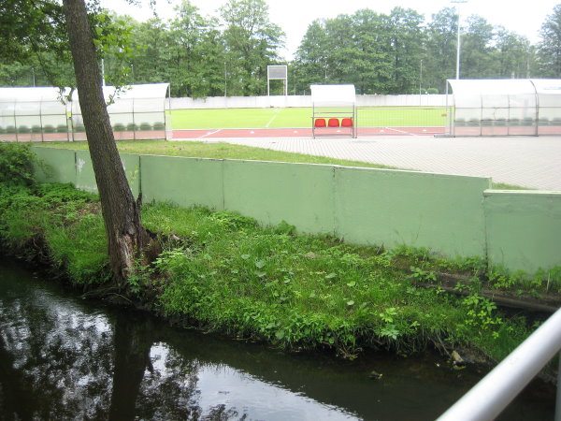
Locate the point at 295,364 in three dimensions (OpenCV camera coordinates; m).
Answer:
(0.18, 1.80, 6.45)

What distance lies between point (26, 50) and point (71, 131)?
35.2ft

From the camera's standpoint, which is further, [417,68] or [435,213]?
[417,68]

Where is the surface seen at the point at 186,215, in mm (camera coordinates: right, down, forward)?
(-1796, 98, 10516)

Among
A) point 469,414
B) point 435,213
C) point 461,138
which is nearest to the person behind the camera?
point 469,414

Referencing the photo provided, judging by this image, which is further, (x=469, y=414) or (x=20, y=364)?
(x=20, y=364)

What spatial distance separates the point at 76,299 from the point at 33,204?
464 cm

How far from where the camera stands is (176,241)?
9.46 m

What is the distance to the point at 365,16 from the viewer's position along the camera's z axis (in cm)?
7525

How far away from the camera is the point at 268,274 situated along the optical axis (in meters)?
7.96

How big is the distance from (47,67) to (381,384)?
40.3 feet

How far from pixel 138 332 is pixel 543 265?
531 cm

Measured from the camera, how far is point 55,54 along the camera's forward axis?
14180 millimetres

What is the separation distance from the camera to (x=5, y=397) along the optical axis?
5742 mm

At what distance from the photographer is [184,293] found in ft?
26.0

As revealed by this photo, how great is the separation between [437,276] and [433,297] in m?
0.39

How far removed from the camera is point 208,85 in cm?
6869

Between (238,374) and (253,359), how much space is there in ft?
1.23

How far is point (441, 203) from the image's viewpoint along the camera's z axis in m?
7.59

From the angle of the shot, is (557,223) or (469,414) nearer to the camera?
(469,414)

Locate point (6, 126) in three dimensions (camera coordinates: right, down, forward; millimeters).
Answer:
(-12775, -3896, 25609)

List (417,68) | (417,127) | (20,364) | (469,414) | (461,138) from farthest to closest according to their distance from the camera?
1. (417,68)
2. (417,127)
3. (461,138)
4. (20,364)
5. (469,414)

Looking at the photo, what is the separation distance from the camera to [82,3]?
8.49 metres
